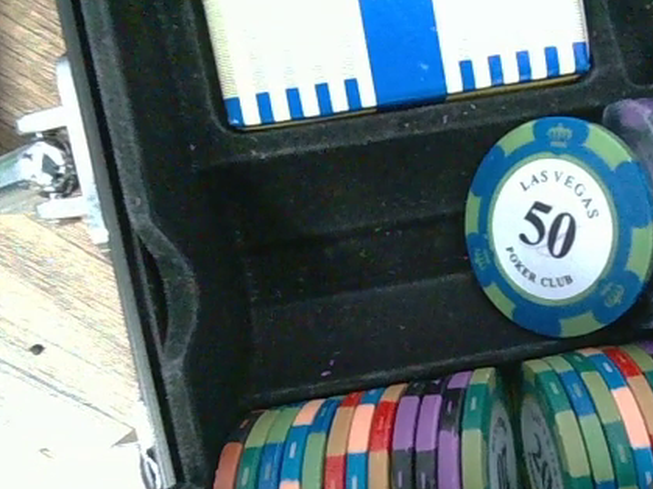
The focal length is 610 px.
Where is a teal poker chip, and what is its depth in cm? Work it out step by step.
Position in the image: (561, 209)
Edges: (561, 117), (561, 337)
Apparent size = 337 - 117 = 220 px
Real size ≈ 3.9 cm
Distance = focal length · real size / apparent size = 610 · 3.9 / 220 = 10.8 cm
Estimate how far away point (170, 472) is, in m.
0.099
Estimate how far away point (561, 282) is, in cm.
10.9
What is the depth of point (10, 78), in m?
0.122
